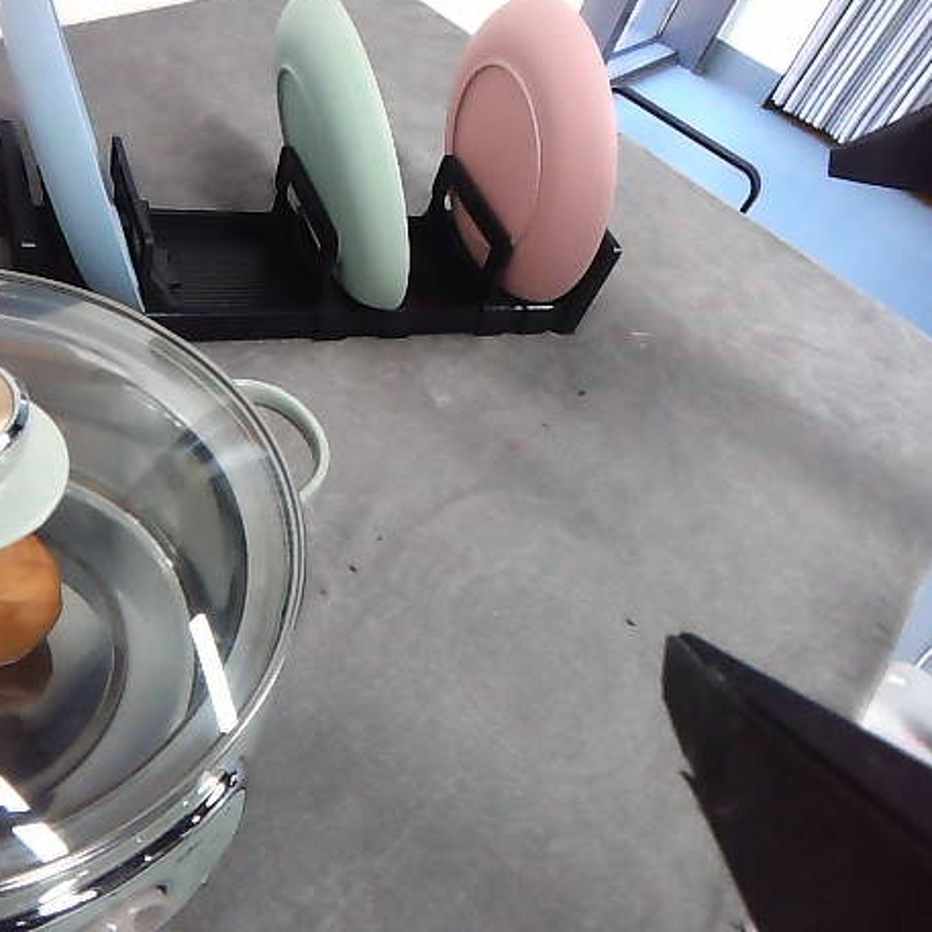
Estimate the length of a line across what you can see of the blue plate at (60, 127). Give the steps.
True size ≈ 3.1 cm
Opposite edges: (29, 146), (93, 127)
Size in the image = √((93 - 29)² + (146 - 127)²) = 67 px
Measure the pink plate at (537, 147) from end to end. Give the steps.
True size ≈ 17.1 cm
Opposite edges: (489, 15), (588, 263)
Size in the image = √((588 - 489)² + (263 - 15)²) = 267 px
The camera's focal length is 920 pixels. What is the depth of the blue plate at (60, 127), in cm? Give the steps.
Depth = focal length · true size / size in the image = 920 · 3.1 / 67 = 42.6 cm
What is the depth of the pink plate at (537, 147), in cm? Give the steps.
Depth = focal length · true size / size in the image = 920 · 17.1 / 267 = 58.9 cm
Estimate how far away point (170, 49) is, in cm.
84.1
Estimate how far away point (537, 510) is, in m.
0.573
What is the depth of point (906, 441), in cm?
72.4
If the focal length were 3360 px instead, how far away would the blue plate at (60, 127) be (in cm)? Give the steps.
Depth = focal length · true size / size in the image = 3360 · 3.1 / 67 = 155.5 cm
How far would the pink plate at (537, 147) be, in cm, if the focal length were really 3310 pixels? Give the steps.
Depth = focal length · true size / size in the image = 3310 · 17.1 / 267 = 212.0 cm
